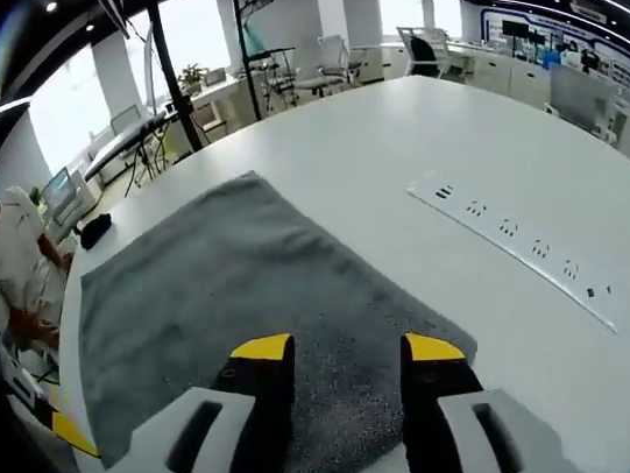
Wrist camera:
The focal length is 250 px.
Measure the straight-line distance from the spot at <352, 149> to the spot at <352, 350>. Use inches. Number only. 11
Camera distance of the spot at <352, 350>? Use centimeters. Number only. 15
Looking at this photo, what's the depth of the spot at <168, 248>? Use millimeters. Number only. 269
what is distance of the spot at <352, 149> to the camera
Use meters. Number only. 0.34
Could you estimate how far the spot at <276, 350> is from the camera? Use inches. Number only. 4
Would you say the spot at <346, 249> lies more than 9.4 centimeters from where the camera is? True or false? True
